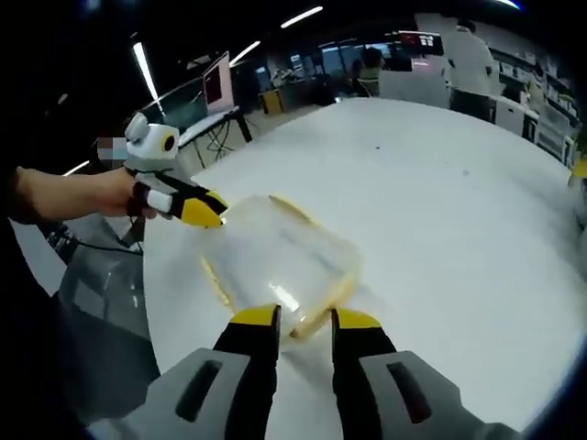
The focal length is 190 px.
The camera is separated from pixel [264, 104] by 4338 millimeters.
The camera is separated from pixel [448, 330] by 129 millimeters.
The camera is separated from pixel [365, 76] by 1596 millimeters.
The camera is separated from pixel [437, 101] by 774 millimeters.
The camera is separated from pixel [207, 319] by 212 millimeters.
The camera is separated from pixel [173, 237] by 370 millimeters.
